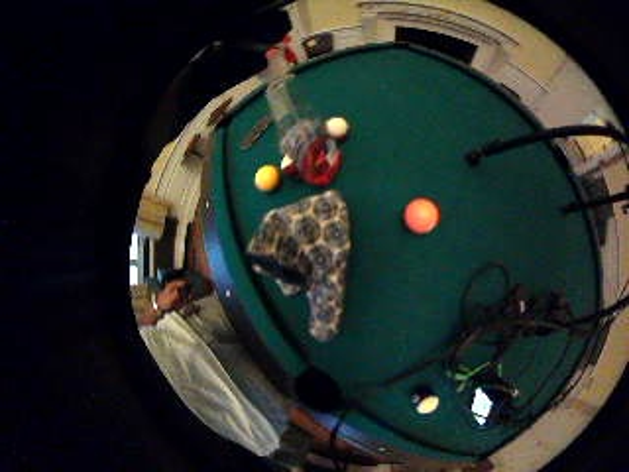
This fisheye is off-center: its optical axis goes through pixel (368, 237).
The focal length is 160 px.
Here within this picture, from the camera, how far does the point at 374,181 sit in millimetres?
308

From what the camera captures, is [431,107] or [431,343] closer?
[431,343]

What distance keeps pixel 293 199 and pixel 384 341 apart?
332 mm

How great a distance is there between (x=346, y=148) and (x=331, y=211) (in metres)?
0.208

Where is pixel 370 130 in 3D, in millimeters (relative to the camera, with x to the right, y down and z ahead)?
(4, -263, 338)

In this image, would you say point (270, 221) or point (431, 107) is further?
point (431, 107)

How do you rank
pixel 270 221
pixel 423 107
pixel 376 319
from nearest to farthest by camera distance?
pixel 270 221 → pixel 376 319 → pixel 423 107

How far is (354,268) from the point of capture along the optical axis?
27.8 cm

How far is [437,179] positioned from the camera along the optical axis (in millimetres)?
298

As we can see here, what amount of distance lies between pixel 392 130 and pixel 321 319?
1.402 ft

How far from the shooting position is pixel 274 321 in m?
0.250

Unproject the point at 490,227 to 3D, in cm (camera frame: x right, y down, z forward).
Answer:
(24.7, -2.2, 26.7)

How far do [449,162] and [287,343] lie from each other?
19.90 inches

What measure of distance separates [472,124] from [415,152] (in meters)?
0.247

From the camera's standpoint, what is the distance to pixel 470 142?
12.32 inches

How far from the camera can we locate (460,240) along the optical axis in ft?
0.883

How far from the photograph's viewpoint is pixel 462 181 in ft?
0.961

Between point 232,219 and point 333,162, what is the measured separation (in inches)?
12.09

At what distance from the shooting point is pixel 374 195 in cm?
30.2

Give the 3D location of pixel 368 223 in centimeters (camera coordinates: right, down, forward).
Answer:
(-0.1, -2.7, 29.2)

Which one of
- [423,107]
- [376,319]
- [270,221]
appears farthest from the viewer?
[423,107]

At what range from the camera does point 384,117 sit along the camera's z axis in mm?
346
